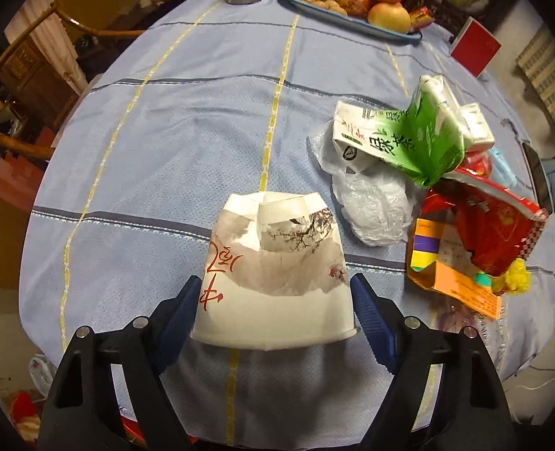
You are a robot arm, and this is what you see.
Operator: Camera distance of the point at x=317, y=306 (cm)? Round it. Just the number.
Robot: 10
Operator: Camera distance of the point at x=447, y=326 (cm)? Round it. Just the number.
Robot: 14
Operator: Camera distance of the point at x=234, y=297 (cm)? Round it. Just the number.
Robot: 10
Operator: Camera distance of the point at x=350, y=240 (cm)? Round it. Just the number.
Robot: 15
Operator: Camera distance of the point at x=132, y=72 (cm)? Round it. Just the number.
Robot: 18
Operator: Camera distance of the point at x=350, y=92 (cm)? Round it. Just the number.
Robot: 19
